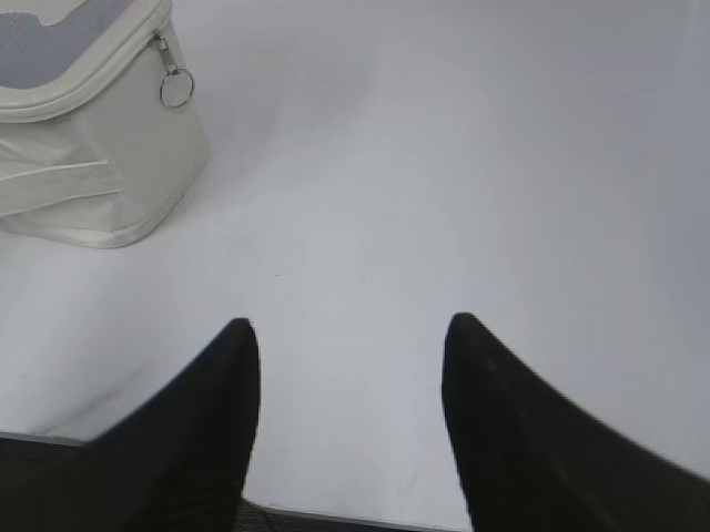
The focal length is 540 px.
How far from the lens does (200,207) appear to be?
42.1cm

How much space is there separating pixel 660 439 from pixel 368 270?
19.6 cm

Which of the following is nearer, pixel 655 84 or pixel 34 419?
pixel 34 419

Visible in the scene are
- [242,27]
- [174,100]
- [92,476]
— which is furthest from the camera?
[242,27]

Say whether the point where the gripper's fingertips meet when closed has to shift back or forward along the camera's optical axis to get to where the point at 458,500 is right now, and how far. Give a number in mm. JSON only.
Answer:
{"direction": "forward", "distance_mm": 166}

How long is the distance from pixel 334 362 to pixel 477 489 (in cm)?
24.4

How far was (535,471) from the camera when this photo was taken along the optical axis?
6.8cm

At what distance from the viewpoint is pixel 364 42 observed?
539 millimetres

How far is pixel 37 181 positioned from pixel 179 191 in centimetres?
9.8

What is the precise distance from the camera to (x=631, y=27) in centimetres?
52.7

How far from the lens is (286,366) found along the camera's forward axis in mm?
338

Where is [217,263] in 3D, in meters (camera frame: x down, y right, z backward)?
(0.012, -0.100, -0.389)

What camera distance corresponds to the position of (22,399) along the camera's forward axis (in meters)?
0.336

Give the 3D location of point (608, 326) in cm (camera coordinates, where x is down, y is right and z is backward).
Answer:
(5.0, 15.6, -34.1)

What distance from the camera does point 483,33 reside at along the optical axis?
536mm

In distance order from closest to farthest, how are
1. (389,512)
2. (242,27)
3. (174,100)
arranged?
(389,512) < (174,100) < (242,27)

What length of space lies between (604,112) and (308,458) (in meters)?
0.361

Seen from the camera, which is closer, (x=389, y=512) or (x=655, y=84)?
(x=389, y=512)

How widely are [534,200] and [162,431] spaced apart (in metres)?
0.370

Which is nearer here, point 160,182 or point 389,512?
point 389,512

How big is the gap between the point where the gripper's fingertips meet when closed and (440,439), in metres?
0.208

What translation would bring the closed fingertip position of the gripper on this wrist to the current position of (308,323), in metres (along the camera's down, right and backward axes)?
(0.025, -0.031, -0.234)

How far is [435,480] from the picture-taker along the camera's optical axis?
11.56 inches

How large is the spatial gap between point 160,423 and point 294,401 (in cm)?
25.5

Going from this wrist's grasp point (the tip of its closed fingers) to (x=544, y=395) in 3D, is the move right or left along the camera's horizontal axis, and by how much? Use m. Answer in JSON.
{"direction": "right", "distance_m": 0.030}

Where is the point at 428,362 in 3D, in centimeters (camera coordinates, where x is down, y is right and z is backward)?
(7.2, 4.4, -33.4)

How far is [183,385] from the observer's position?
0.089 metres
